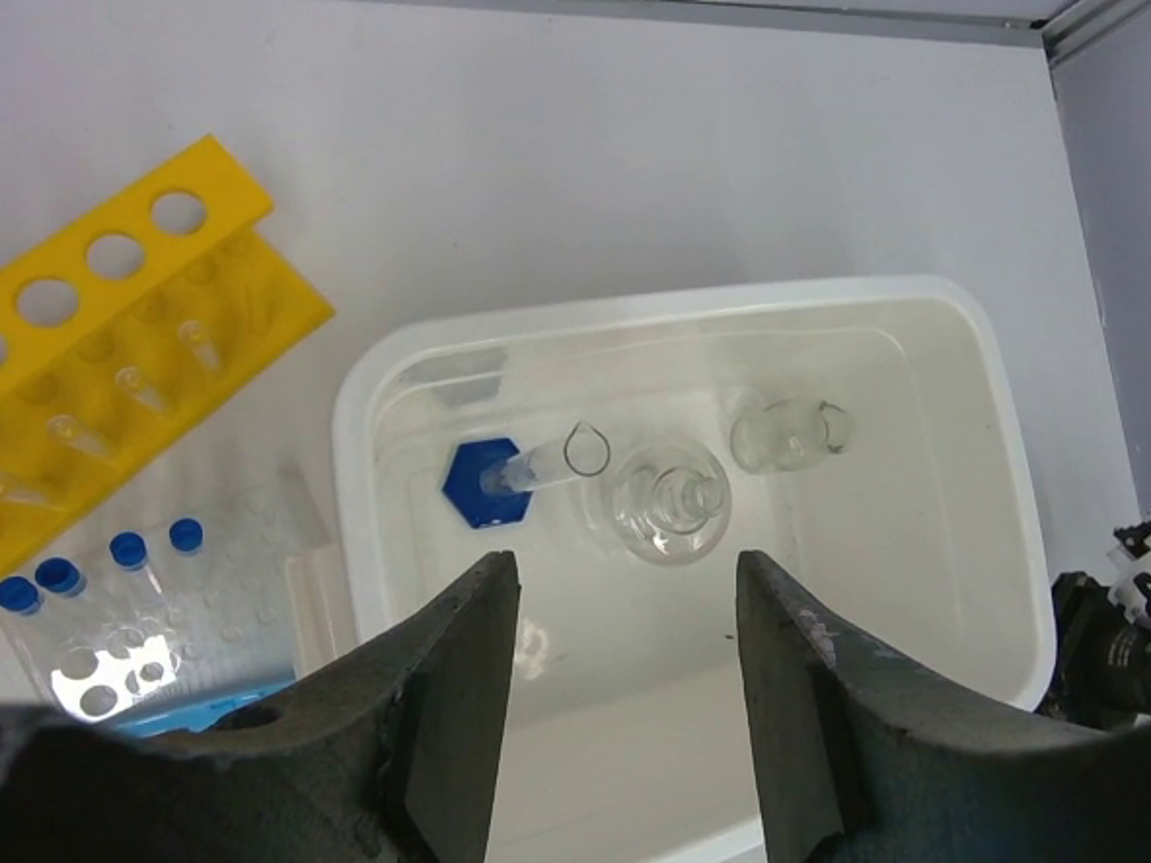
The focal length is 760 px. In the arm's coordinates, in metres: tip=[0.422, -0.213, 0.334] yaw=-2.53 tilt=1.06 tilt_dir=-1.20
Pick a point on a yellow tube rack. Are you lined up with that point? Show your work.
Yellow tube rack: pixel (141, 330)
Where the gripper would land if it went straight down: (415, 567)
Error right in the image: about -0.142 m
Error up in the image: about 0.122 m
Image right, in the arm's axes = (cos(yaw), sin(yaw)) = (cos(-2.53), sin(-2.53)) = (-0.819, -0.574)
Image up, in the arm's axes = (-sin(yaw), cos(yaw)) = (0.574, -0.819)
Move = error right * image right + error up * image up = -0.142 * (-0.819, -0.574) + 0.122 * (0.574, -0.819) = (0.186, -0.018) m
New position = tip + move = (0.422, -0.213) + (0.186, -0.018) = (0.608, -0.231) m
Distance to move = sqrt(0.186^2 + (-0.018)^2) = 0.187 m
Lined up (within 0.02 m)? 0.187 >= 0.02, so no
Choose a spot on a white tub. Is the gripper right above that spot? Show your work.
White tub: pixel (626, 780)
Where the gripper would land if it went straight down: (415, 567)
Error right in the image: about 0.091 m
Error up in the image: about -0.105 m
Image right, in the arm's axes = (cos(yaw), sin(yaw)) = (cos(-2.53), sin(-2.53)) = (-0.819, -0.574)
Image up, in the arm's axes = (-sin(yaw), cos(yaw)) = (0.574, -0.819)
Move = error right * image right + error up * image up = 0.091 * (-0.819, -0.574) + (-0.105) * (0.574, -0.819) = (-0.135, 0.034) m
New position = tip + move = (0.422, -0.213) + (-0.135, 0.034) = (0.287, -0.179) m
Distance to move = sqrt((-0.135)^2 + 0.034^2) = 0.139 m
Lined up (within 0.02 m)? 0.139 >= 0.02, so no
